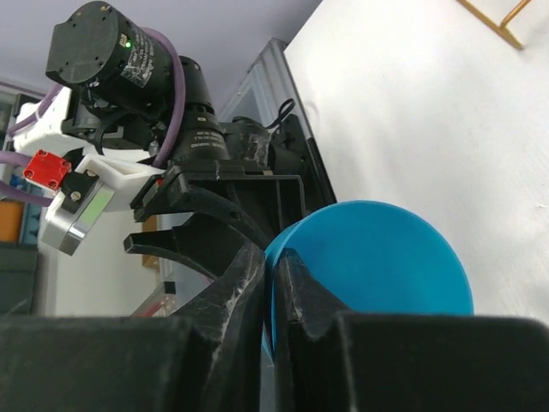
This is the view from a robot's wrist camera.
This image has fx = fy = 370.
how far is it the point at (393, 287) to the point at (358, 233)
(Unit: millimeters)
27
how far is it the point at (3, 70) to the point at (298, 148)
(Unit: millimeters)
521
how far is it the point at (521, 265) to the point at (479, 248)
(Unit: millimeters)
38
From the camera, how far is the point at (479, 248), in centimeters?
34.3
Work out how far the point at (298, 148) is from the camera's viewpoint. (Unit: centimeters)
56.3
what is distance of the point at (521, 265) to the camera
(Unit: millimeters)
314
